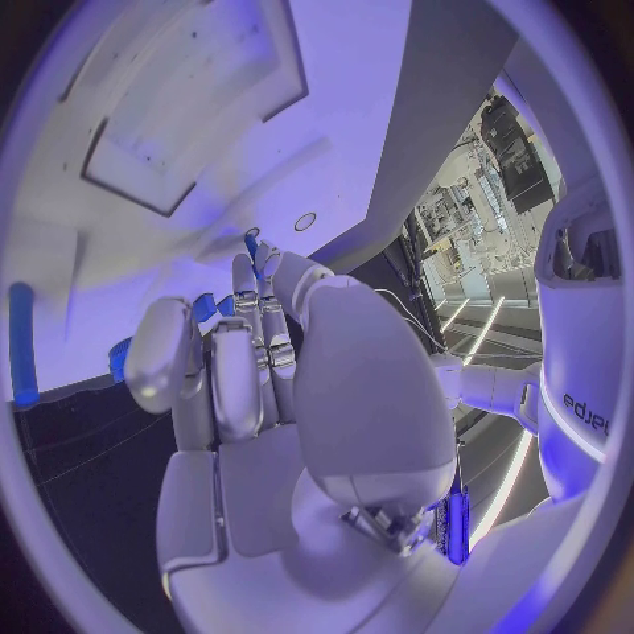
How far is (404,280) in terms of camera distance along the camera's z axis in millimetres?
655

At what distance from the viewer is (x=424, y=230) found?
2934mm

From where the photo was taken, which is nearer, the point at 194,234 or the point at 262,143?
the point at 262,143

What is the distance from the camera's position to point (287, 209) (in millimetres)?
126

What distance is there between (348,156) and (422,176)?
18.3cm

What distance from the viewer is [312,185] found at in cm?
11.9

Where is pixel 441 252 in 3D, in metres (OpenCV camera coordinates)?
(2.768, -1.091, 3.117)

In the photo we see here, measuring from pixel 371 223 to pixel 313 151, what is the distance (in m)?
0.23

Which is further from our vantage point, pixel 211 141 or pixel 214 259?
pixel 214 259

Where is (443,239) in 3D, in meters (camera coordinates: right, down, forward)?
(2.557, -1.203, 2.800)

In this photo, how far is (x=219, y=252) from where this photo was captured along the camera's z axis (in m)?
0.12

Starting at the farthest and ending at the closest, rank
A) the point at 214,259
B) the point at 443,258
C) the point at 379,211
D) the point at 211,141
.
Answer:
the point at 443,258 → the point at 379,211 → the point at 214,259 → the point at 211,141

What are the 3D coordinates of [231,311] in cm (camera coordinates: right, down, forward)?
(-9.4, -0.6, 20.1)

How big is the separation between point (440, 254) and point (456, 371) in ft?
12.61

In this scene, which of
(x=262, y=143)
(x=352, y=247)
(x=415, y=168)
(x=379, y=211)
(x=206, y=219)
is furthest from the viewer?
(x=352, y=247)

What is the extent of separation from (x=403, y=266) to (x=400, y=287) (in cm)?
7.8

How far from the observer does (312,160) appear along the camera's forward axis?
0.10 meters

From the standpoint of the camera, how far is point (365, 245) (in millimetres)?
406

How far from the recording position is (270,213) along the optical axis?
118 millimetres

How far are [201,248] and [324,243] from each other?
175 mm

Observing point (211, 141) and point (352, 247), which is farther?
point (352, 247)

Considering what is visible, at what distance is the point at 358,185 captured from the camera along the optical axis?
0.15 meters

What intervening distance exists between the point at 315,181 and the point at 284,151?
4.1 cm
